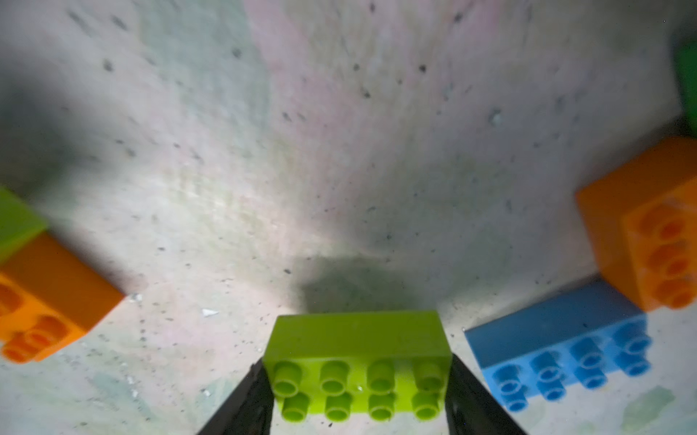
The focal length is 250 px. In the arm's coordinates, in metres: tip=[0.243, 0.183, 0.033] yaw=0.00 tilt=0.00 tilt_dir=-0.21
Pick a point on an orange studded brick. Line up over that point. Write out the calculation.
Orange studded brick: pixel (642, 225)
Spot straight below the gripper: (353, 364)
Offset right in the image ≈ 0.087 m
Offset up in the image ≈ 0.055 m
Image right, in the arm's axes = (cos(yaw), sin(yaw)) = (cos(0.00), sin(0.00)) = (1.000, 0.000)
Image up, in the arm's axes = (-sin(yaw), cos(yaw)) = (0.000, 1.000)
Move = offset right × image right + offset up × image up = 0.087 × (1.000, 0.000) + 0.055 × (0.000, 1.000) = (0.087, 0.055) m
Goal = tip + move = (0.243, 0.183) + (0.087, 0.055) = (0.330, 0.238) m
Length of the move = √(0.087² + 0.055²) = 0.103 m
Already lined up (within 0.02 m)? 0.103 ≥ 0.02, so no
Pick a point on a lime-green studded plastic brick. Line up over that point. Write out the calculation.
Lime-green studded plastic brick: pixel (358, 335)
Spot straight below the gripper: (353, 364)
Offset right in the image ≈ 0.002 m
Offset up in the image ≈ 0.019 m
Image right, in the arm's axes = (cos(yaw), sin(yaw)) = (cos(0.00), sin(0.00)) = (1.000, 0.000)
Image up, in the arm's axes = (-sin(yaw), cos(yaw)) = (0.000, 1.000)
Move = offset right × image right + offset up × image up = 0.002 × (1.000, 0.000) + 0.019 × (0.000, 1.000) = (0.002, 0.019) m
Goal = tip + move = (0.243, 0.183) + (0.002, 0.019) = (0.245, 0.202) m
Length of the move = √(0.002² + 0.019²) = 0.019 m
Already lined up (within 0.02 m)? 0.019 < 0.02, so yes
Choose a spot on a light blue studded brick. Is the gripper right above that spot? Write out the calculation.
Light blue studded brick: pixel (566, 339)
Spot straight below the gripper: (353, 364)
Offset right in the image ≈ 0.087 m
Offset up in the image ≈ 0.005 m
Image right, in the arm's axes = (cos(yaw), sin(yaw)) = (cos(0.00), sin(0.00)) = (1.000, 0.000)
Image up, in the arm's axes = (-sin(yaw), cos(yaw)) = (0.000, 1.000)
Move = offset right × image right + offset up × image up = 0.087 × (1.000, 0.000) + 0.005 × (0.000, 1.000) = (0.087, 0.005) m
Goal = tip + move = (0.243, 0.183) + (0.087, 0.005) = (0.330, 0.188) m
Length of the move = √(0.087² + 0.005²) = 0.087 m
Lined up (within 0.02 m)? 0.087 ≥ 0.02, so no
